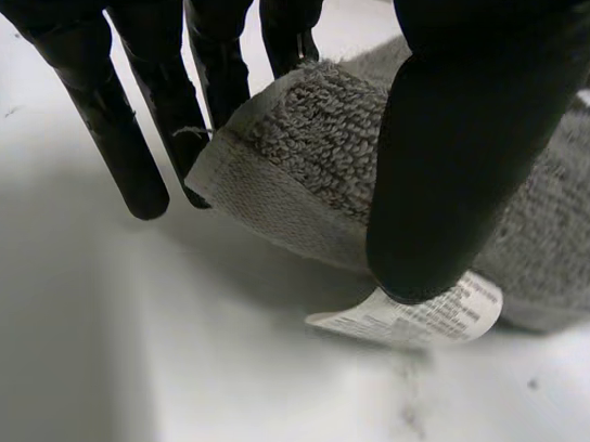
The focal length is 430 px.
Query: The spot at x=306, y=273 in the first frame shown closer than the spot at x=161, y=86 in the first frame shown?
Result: No
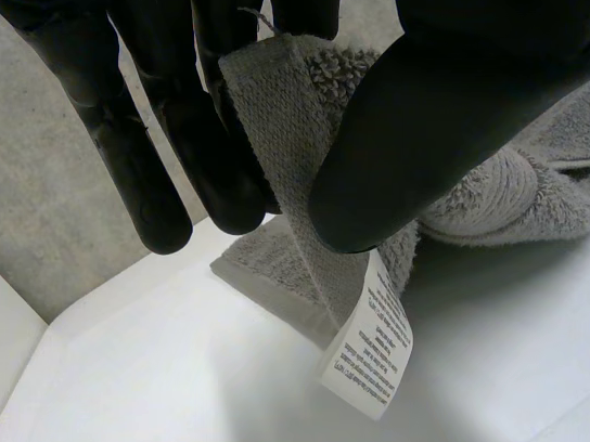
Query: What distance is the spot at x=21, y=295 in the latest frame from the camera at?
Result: Around 59.3 cm
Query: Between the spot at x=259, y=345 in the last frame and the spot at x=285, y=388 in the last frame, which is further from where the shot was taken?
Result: The spot at x=259, y=345 in the last frame
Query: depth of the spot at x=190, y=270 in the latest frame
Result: Around 47.4 cm
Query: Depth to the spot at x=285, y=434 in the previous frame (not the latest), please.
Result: Around 11.2 cm
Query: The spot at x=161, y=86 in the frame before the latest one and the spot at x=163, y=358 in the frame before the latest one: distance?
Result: Around 7.7 cm
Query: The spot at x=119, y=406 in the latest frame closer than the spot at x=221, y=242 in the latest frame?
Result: Yes
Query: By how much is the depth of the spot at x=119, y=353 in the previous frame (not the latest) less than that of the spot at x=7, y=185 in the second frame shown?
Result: 44.5 cm
